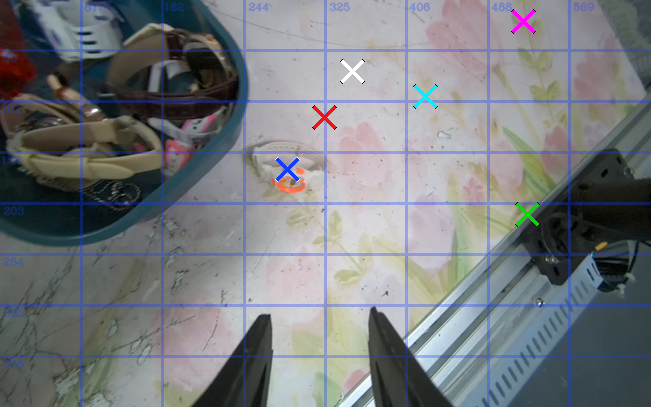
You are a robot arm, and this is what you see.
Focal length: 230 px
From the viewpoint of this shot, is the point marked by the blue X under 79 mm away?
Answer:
No
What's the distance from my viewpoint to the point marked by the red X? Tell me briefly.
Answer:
Depth: 232 mm.
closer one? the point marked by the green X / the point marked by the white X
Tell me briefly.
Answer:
The point marked by the white X is nearer the lens.
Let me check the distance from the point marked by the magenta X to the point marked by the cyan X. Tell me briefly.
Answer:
approx 196 mm
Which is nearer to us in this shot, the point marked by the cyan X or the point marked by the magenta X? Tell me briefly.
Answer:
The point marked by the cyan X is in front.
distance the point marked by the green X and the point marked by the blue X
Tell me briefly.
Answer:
~301 mm
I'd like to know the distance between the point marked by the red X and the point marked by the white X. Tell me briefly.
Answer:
I'd say 59 mm.
